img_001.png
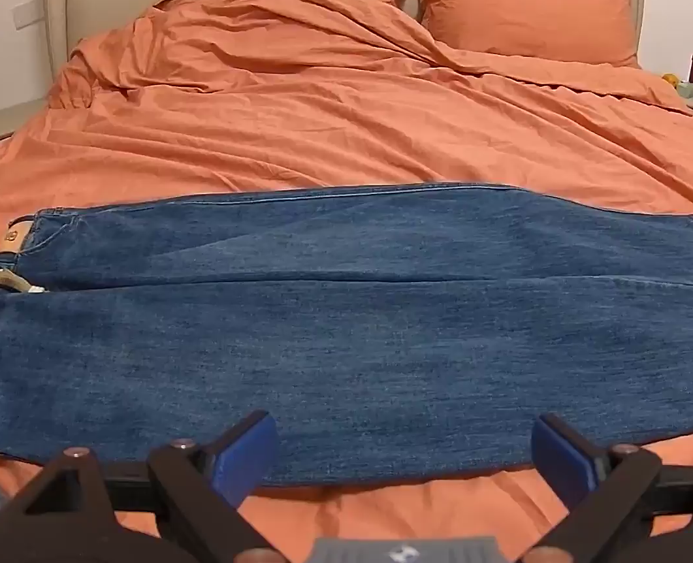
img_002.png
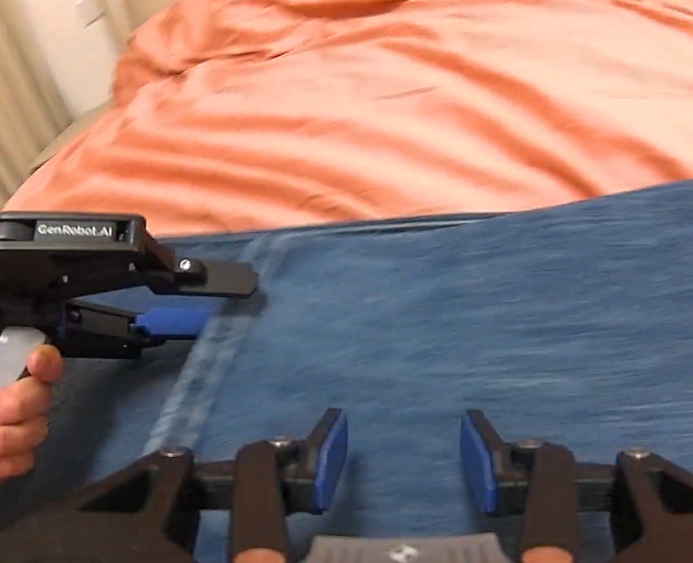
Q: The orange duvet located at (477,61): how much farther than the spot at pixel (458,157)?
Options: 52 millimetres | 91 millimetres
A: 91 millimetres
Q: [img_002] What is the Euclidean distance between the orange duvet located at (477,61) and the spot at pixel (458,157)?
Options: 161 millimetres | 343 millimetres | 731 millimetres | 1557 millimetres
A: 161 millimetres
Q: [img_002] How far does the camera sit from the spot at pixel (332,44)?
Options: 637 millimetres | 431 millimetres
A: 637 millimetres
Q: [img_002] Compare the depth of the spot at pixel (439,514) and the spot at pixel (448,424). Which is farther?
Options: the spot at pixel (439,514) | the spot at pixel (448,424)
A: the spot at pixel (448,424)
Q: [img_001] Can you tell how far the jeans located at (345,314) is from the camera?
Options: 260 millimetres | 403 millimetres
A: 403 millimetres
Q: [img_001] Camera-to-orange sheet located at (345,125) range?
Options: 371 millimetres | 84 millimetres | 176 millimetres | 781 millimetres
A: 781 millimetres
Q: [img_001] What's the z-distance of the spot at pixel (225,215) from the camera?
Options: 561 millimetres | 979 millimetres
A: 561 millimetres
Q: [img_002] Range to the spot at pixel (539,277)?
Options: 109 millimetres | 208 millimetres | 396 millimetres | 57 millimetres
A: 208 millimetres
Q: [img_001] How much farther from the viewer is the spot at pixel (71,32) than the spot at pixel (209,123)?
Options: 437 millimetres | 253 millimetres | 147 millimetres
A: 437 millimetres
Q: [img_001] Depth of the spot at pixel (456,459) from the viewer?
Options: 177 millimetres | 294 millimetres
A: 294 millimetres
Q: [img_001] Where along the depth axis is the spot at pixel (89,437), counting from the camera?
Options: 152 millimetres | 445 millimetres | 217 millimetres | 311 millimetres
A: 311 millimetres
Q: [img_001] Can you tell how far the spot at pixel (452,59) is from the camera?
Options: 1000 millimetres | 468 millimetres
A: 1000 millimetres
